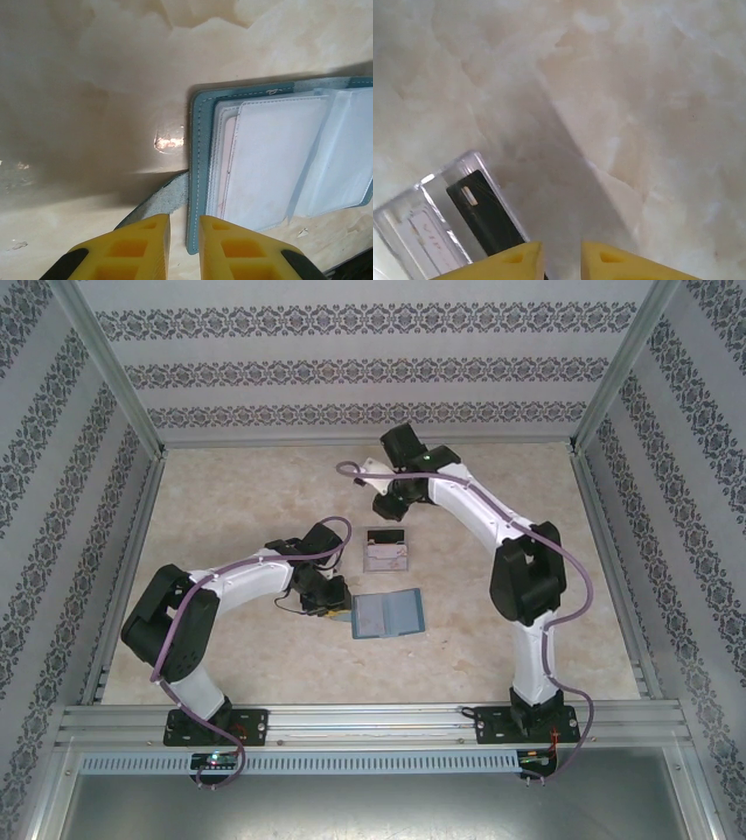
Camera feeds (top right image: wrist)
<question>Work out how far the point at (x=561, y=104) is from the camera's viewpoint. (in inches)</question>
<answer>8.8 in</answer>
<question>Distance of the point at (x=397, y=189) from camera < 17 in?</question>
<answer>yes</answer>
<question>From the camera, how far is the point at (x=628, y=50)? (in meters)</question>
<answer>0.230 m</answer>
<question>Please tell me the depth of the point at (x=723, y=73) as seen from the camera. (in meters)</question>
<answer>0.238 m</answer>
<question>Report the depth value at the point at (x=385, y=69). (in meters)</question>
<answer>0.212 m</answer>
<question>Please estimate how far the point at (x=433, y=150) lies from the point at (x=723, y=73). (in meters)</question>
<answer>0.210 m</answer>
